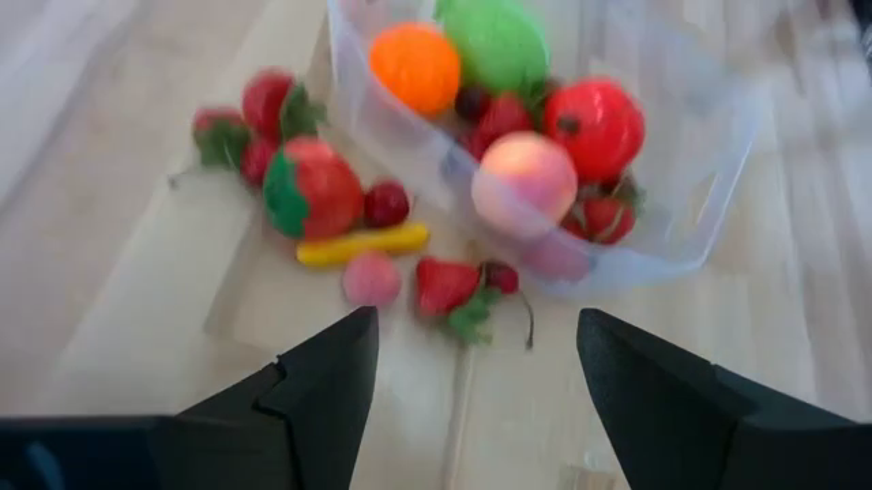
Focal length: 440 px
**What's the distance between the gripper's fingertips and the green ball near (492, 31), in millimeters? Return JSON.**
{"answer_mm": 202}

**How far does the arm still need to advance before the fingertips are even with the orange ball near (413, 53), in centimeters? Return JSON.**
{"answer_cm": 15.7}

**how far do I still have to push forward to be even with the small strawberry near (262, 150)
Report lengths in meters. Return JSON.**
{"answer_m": 0.117}

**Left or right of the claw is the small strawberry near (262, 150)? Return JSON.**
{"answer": "left"}

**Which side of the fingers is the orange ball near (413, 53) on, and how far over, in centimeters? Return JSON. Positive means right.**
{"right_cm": -2.5}

